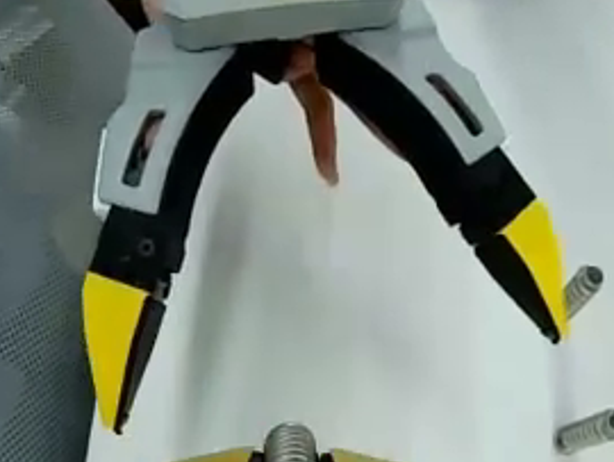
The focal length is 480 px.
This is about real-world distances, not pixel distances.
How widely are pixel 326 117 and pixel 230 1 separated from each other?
102mm

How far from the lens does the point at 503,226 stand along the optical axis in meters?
0.149

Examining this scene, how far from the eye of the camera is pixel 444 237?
29.4 centimetres

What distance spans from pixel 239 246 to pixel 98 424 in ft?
0.455

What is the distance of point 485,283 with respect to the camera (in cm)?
27.6

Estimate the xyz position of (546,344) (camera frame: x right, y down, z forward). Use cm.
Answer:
(14.1, 6.5, 25.2)

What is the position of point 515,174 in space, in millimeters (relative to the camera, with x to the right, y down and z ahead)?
(70, -19, 152)

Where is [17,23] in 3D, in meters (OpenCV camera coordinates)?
(-0.192, -0.142, 0.260)

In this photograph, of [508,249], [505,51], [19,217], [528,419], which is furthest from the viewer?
[505,51]

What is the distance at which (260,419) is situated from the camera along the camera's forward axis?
241 millimetres

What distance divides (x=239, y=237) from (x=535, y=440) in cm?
21.4

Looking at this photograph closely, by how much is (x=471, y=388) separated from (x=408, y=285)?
2.79 inches

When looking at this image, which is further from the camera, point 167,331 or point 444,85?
point 167,331

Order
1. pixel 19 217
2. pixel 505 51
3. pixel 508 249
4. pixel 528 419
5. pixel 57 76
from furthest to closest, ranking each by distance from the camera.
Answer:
pixel 505 51 → pixel 57 76 → pixel 19 217 → pixel 528 419 → pixel 508 249

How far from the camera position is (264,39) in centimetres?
14.7

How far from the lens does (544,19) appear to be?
1.387ft

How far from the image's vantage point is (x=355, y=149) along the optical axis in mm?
336

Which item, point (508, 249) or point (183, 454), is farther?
point (183, 454)

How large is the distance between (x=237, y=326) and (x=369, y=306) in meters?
0.077

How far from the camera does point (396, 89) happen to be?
0.520 feet

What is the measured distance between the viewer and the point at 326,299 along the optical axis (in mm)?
277

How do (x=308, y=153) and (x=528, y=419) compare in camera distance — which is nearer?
(x=528, y=419)

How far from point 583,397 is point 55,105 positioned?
0.380m
